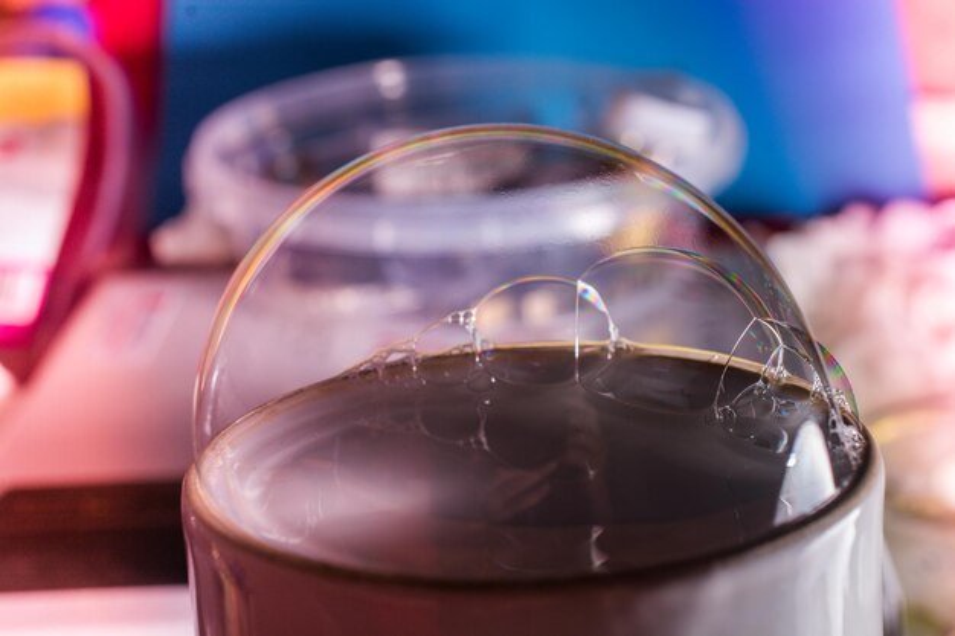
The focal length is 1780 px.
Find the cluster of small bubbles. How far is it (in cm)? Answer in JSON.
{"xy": [600, 351], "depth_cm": 21.4}
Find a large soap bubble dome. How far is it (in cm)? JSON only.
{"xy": [516, 372], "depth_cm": 21.0}
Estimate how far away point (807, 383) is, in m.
0.201
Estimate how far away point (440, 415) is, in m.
0.201
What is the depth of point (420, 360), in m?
0.215
